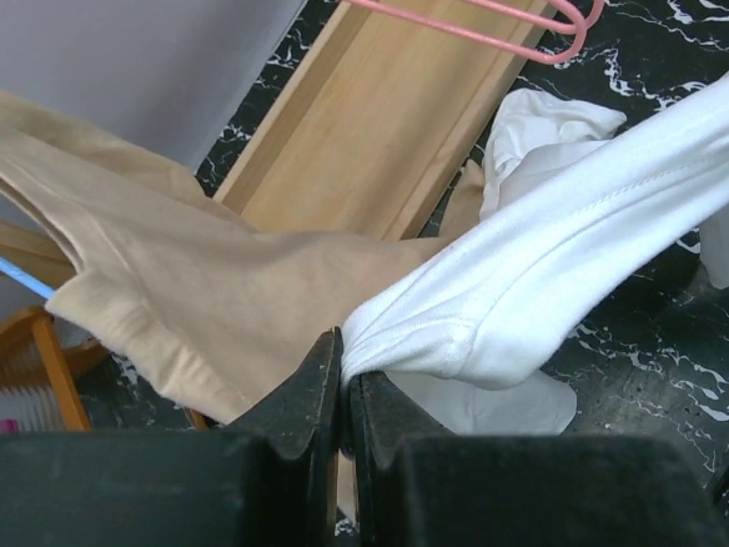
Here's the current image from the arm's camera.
[INFO] point (655, 85) depth: 0.566 metres.
[INFO] point (78, 93) vs point (596, 500) farther: Point (78, 93).
[INFO] viewer distance to point (710, 369): 0.489 metres.
[INFO] Euclidean point (311, 99)–point (78, 93): 0.279 metres.
[INFO] point (482, 166) z distance from camera: 0.570 metres.
[INFO] point (311, 99) z-depth: 0.659 metres.
[INFO] depth to point (677, 156): 0.113 metres.
